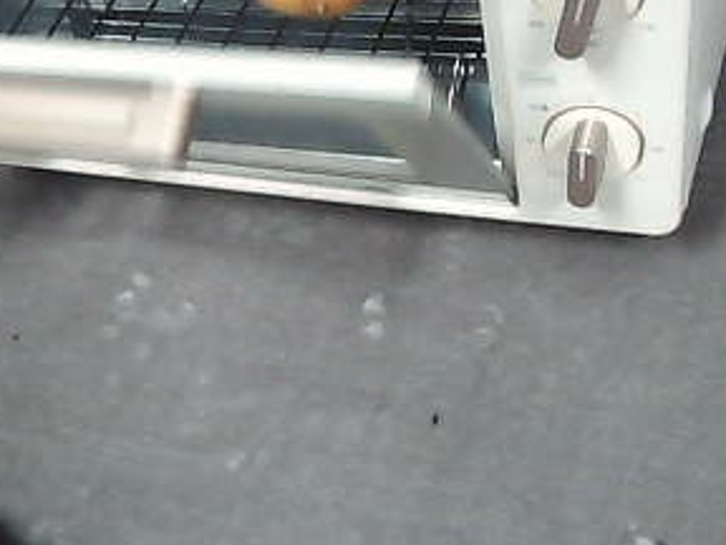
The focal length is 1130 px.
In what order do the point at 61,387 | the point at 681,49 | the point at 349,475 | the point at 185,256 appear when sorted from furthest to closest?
the point at 185,256 → the point at 61,387 → the point at 349,475 → the point at 681,49

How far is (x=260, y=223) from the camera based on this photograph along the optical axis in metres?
0.565

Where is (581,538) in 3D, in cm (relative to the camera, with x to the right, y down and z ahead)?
(8.1, 10.0, 43.5)

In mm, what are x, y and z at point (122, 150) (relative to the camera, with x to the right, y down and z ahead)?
(-92, -47, 430)

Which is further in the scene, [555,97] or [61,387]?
[61,387]

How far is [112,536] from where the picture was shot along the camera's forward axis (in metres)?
0.467

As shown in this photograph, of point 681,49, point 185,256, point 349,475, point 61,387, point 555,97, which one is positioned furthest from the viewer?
point 185,256

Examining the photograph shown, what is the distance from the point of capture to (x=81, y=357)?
20.90 inches

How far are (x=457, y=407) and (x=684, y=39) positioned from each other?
167 mm

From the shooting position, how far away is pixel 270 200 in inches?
22.59

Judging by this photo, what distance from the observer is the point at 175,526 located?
1.525 ft

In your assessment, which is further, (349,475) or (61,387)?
(61,387)

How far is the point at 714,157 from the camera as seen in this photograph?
0.540 m

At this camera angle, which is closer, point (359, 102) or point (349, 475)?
point (359, 102)

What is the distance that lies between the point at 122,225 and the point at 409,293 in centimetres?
16.0

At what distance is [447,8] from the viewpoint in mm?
571

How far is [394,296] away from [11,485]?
193 mm

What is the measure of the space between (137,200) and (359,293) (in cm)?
14.1

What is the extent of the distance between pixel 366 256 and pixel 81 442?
0.159 meters

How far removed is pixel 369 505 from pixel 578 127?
0.550 feet

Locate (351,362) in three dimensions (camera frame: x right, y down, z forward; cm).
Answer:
(-0.5, 4.0, 50.3)

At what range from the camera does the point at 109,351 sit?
1.737 feet

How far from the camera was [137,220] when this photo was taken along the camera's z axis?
581 millimetres
